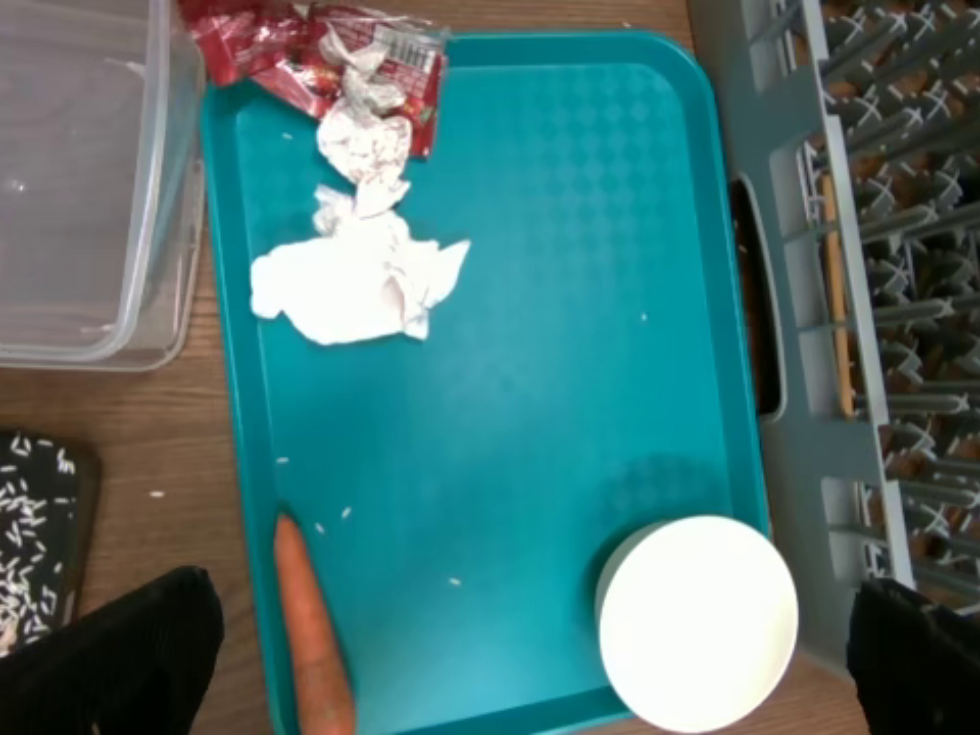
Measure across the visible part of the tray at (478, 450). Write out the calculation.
Physical span ≈ 30.0 cm
Opposite edges: (234, 413), (745, 356)
Span in pixels = sqrt((745 - 234)^2 + (413 - 356)^2) = 514 px
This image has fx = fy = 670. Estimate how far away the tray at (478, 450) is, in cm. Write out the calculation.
Depth = focal length * physical span / span in pixels = 670 * 30.0 / 514 = 39.1 cm
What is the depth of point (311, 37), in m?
0.333
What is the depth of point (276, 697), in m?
0.345
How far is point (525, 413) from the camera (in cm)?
39.7
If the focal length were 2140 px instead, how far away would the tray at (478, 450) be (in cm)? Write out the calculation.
Depth = focal length * physical span / span in pixels = 2140 * 30.0 / 514 = 124.9 cm
